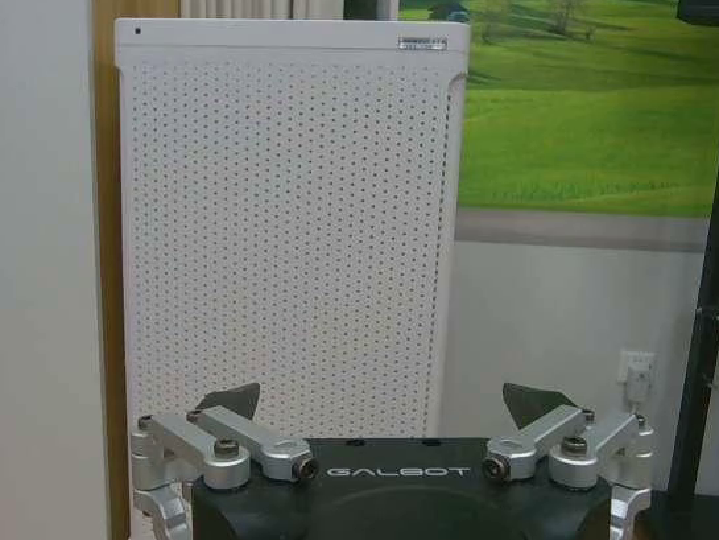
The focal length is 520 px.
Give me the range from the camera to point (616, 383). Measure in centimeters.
131.5 centimeters from the camera.
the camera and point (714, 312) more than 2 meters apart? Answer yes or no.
no
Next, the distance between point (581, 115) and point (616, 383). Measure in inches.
About 26.5 inches.
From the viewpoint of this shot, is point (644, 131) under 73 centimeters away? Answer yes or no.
no
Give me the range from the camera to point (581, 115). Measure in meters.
About 1.226 meters.
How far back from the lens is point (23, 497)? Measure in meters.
0.992 meters or so.
